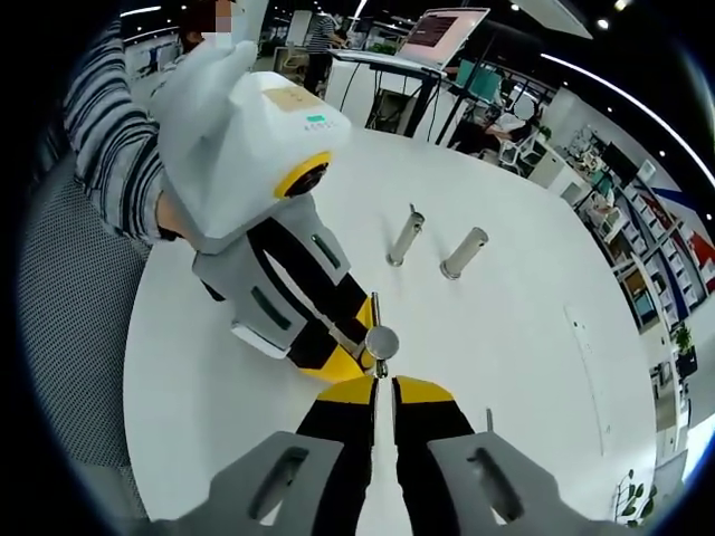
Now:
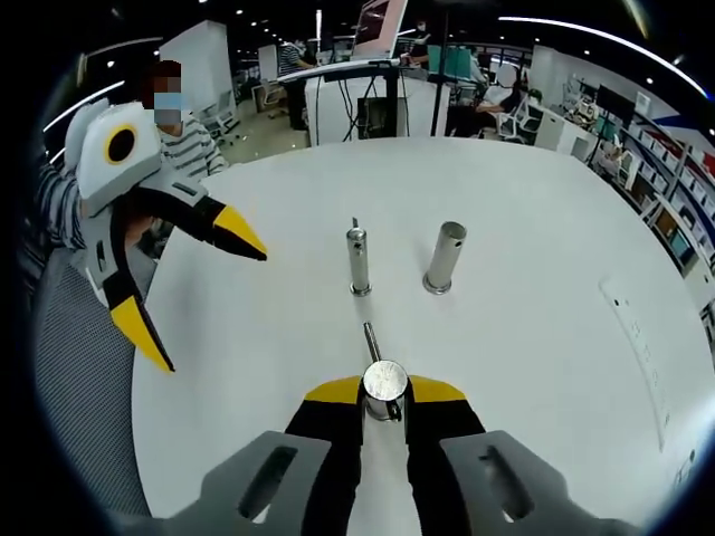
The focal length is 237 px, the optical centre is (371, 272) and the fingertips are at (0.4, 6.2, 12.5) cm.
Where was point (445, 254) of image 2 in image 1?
[468, 250]
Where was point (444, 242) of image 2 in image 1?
[470, 241]
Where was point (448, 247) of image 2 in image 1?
[473, 245]
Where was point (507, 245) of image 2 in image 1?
[502, 258]
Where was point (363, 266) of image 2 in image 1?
[409, 241]
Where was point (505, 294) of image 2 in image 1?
[497, 294]
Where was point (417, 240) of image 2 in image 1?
[436, 232]
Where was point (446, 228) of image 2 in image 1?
[476, 231]
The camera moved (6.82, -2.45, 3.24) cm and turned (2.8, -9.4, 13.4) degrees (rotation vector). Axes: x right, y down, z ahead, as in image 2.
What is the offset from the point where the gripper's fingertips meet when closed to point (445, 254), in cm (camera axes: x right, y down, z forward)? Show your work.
In image 1: (468, 250)
Lens distortion: too large to triangulate
Depth ≈ 17.0 cm
Right of the camera ≈ 5.5 cm
Down from the camera ≈ -1.4 cm
From the fingertips = (right, down, depth) - fingertips = (5.5, -1.4, 17.0) - (0.4, 6.2, 12.5) = (5.1, -7.6, 4.5) cm
Between the fingers? no
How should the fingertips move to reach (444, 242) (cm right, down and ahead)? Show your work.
In image 1: (470, 241)
Lens distortion: too large to triangulate
Depth ≈ 16.5 cm
Right of the camera ≈ 5.2 cm
Down from the camera ≈ -2.2 cm
From the fingertips = (right, down, depth) - fingertips = (5.2, -2.2, 16.5) - (0.4, 6.2, 12.5) = (4.8, -8.4, 4.0) cm
Between the fingers? no
